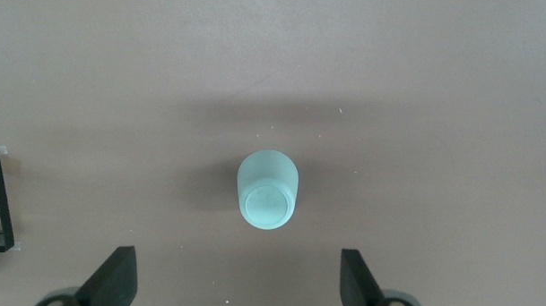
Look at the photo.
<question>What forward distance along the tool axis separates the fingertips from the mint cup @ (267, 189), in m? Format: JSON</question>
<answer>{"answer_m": 0.18}</answer>
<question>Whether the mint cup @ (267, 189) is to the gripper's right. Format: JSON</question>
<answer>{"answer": true}</answer>
